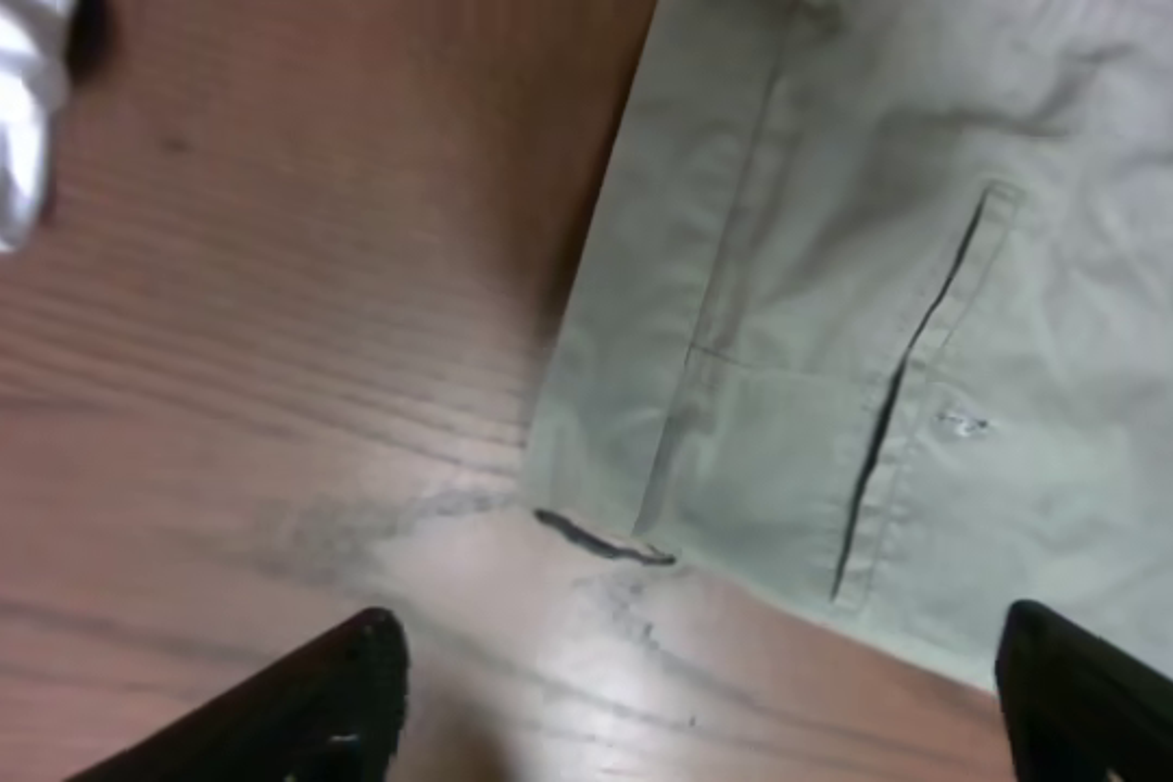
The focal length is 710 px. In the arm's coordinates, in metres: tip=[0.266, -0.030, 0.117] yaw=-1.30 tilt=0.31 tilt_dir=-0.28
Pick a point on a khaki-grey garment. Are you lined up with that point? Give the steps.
Khaki-grey garment: at (965, 376)
Spot straight below the gripper: (616, 419)
Error right in the image ≈ 0.116 m
Error up in the image ≈ 0.011 m
Image right, in the arm's axes = (cos(yaw), sin(yaw)) = (cos(-1.30), sin(-1.30)) = (0.267, -0.964)
Image up, in the arm's axes = (-sin(yaw), cos(yaw)) = (0.964, 0.267)
Move = error right · image right + error up · image up = 0.116 · (0.267, -0.964) + 0.011 · (0.964, 0.267) = (0.042, -0.109) m
New position = tip + move = (0.266, -0.030) + (0.042, -0.109) = (0.308, -0.139) m
Length of the move = √(0.042² + (-0.109)²) = 0.117 m
Lined up (within 0.02 m)? 0.117 ≥ 0.02, so no
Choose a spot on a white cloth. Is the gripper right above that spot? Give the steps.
White cloth: at (22, 72)
Spot straight below the gripper: (616, 419)
Error right in the image ≈ -0.133 m
Error up in the image ≈ 0.091 m
Image right, in the arm's axes = (cos(yaw), sin(yaw)) = (cos(-1.30), sin(-1.30)) = (0.267, -0.964)
Image up, in the arm's axes = (-sin(yaw), cos(yaw)) = (0.964, 0.267)
Move = error right · image right + error up · image up = -0.133 · (0.267, -0.964) + 0.091 · (0.964, 0.267) = (0.052, 0.153) m
New position = tip + move = (0.266, -0.030) + (0.052, 0.153) = (0.318, 0.123) m
Length of the move = √(0.052² + 0.153²) = 0.162 m
Lined up (within 0.02 m)? 0.162 ≥ 0.02, so no
